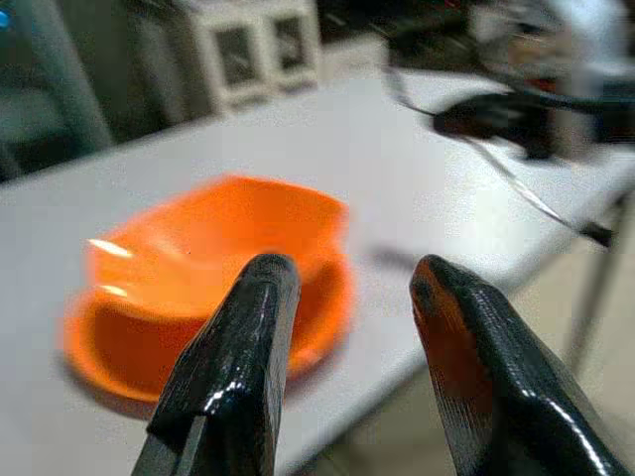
1. Compute the depth of the spot at (x=118, y=256) in camera coordinates. No need to be exact.
300 millimetres
2. In this picture, how far from the camera is the spot at (x=420, y=275)? No need to be exact.
97 millimetres
3. how far away is the spot at (x=183, y=215) from the camera in this shot
No need to be exact.
356 millimetres
4. What depth does the camera see the spot at (x=267, y=307) at? No need to be exact.
71 millimetres
5. What is the distance between the camera and the spot at (x=541, y=252)? No need to be exact.
321 millimetres
